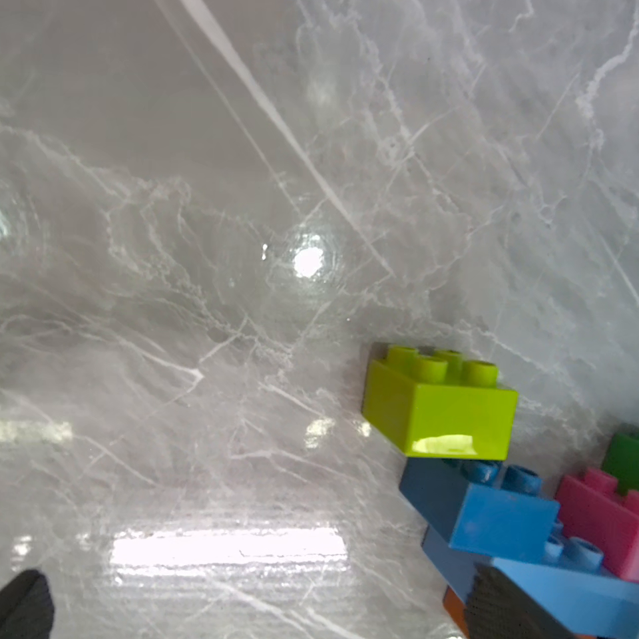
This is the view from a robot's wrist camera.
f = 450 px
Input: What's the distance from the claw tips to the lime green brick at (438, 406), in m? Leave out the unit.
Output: 0.065
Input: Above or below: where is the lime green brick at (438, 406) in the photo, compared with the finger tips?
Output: above
